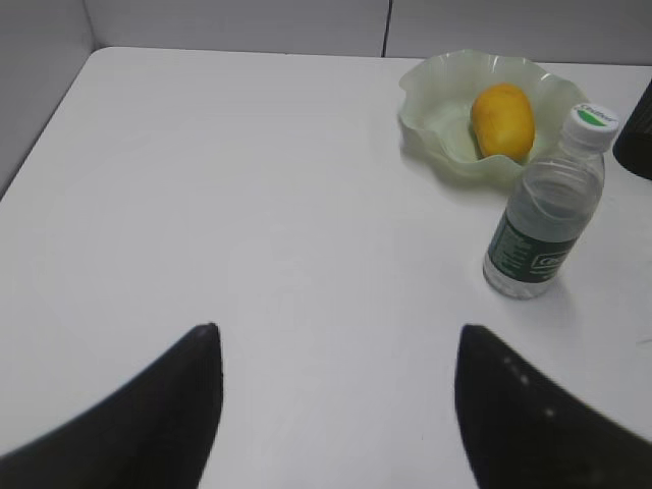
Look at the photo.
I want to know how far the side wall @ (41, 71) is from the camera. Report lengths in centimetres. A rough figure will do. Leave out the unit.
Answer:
54
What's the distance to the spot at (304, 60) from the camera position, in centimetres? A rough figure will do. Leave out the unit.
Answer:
68
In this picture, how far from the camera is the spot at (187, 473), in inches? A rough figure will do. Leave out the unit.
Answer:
4
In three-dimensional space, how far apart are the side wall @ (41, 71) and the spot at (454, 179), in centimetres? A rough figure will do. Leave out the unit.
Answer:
46
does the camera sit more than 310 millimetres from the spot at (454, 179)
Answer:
yep
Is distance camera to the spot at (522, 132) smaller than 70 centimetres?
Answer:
yep
